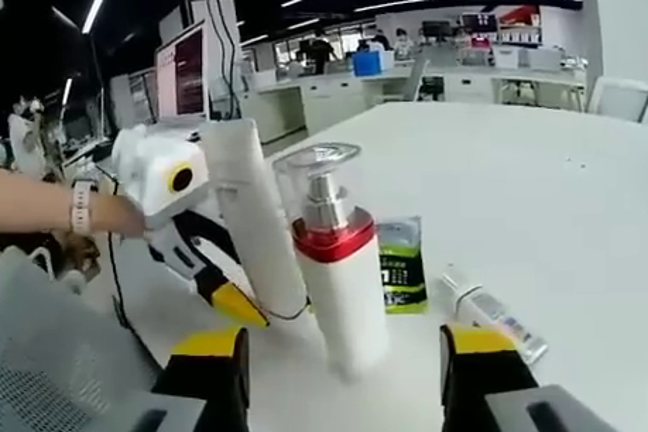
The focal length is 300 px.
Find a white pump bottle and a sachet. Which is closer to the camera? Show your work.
White pump bottle: at (342, 274), depth ≈ 14.8 cm
Sachet: at (397, 266), depth ≈ 29.8 cm
Comparison: 14.8 < 29.8
Closer to the camera: white pump bottle
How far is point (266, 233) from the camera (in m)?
0.190
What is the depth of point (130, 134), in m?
0.200
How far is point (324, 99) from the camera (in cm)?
286.9
